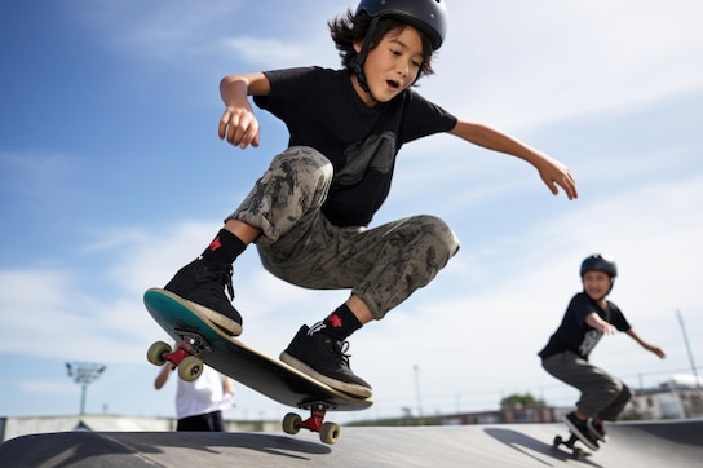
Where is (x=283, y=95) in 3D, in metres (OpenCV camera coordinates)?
(-0.32, -0.66, 2.73)

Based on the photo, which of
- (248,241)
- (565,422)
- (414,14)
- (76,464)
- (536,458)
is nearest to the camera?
(76,464)

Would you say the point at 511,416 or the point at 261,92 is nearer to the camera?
the point at 261,92

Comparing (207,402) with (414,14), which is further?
(207,402)

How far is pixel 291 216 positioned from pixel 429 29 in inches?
47.1

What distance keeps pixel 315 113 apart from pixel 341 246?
68 centimetres

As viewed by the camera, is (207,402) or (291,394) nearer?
(291,394)

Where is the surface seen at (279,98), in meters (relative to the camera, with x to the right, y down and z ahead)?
(-0.34, -0.65, 2.74)

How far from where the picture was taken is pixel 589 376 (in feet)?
18.3

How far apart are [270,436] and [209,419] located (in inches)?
114

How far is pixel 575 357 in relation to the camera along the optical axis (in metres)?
5.74

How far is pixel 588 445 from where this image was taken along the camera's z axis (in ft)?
17.9

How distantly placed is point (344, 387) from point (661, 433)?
19.0 ft

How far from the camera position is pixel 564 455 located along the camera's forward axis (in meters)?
5.37

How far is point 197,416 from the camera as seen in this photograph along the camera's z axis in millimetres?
5264

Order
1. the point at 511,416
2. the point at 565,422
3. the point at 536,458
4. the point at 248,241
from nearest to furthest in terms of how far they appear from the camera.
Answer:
the point at 248,241 < the point at 536,458 < the point at 565,422 < the point at 511,416

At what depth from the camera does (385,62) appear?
2766mm

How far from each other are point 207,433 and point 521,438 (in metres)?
3.91

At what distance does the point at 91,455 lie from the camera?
174 cm

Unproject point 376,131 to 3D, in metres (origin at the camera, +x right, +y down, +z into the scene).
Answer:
(0.13, -0.53, 2.92)

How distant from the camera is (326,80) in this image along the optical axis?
2849mm

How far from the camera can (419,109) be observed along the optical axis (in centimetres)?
318

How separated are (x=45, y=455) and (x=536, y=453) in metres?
4.35
